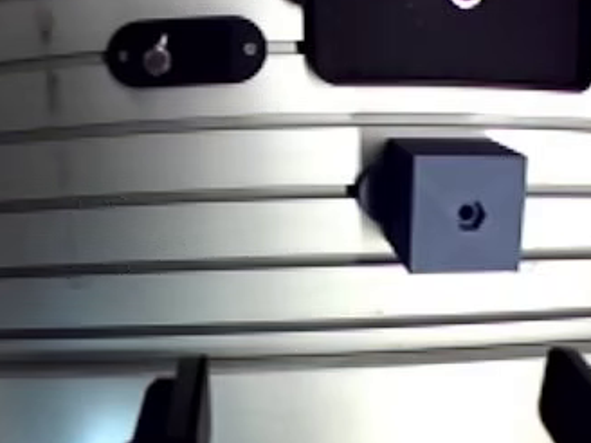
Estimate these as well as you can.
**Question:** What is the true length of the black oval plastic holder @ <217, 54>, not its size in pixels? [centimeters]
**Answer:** Around 11 centimeters.

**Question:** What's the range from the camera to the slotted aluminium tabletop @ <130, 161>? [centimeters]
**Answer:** Around 46 centimeters.

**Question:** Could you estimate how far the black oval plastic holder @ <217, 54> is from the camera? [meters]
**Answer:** Around 0.43 meters.

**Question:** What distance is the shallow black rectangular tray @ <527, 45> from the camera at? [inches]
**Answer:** Around 17 inches.

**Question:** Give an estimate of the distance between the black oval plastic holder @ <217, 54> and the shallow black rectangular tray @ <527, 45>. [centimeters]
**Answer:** Around 21 centimeters.

